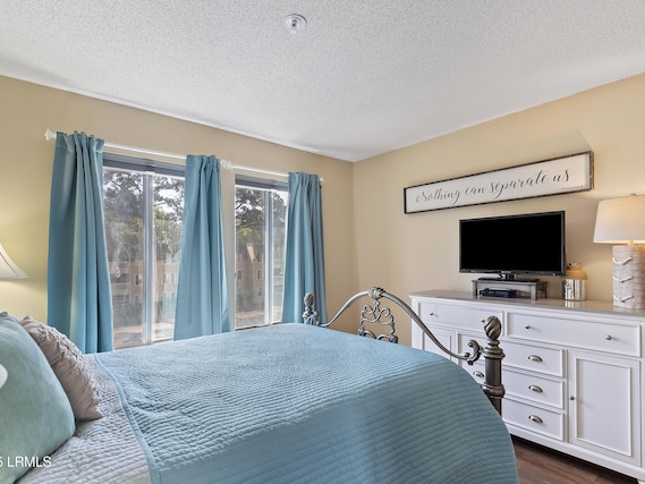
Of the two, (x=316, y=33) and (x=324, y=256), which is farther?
(x=324, y=256)

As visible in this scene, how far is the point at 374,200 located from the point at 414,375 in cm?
286

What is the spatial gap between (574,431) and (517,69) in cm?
226

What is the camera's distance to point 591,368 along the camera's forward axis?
6.74 feet

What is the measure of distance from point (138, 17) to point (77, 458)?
73.4 inches

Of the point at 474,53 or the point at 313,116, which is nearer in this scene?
the point at 474,53

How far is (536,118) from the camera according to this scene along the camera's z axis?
2759 millimetres

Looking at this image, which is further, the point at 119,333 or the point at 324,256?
the point at 324,256

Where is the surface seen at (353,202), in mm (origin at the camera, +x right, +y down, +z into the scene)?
(377, -488, 4299)

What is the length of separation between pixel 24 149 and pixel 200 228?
4.08 ft

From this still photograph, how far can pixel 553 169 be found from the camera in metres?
2.64

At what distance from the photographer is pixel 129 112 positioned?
2734 millimetres

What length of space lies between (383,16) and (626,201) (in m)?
1.77

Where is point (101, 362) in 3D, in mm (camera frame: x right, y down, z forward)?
(-1032, 561, 1641)

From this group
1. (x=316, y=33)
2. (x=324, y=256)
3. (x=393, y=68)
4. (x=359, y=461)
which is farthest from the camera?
(x=324, y=256)

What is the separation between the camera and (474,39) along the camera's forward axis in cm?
189

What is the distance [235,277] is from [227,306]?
0.31 metres

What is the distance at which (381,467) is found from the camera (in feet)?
3.55

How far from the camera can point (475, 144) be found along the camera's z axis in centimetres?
315

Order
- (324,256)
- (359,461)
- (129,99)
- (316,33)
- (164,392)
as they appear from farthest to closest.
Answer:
(324,256) > (129,99) > (316,33) > (164,392) > (359,461)

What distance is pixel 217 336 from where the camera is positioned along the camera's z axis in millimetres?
2173

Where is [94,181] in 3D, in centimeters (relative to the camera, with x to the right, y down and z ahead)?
(-160, -42, 247)

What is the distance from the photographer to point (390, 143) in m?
3.64
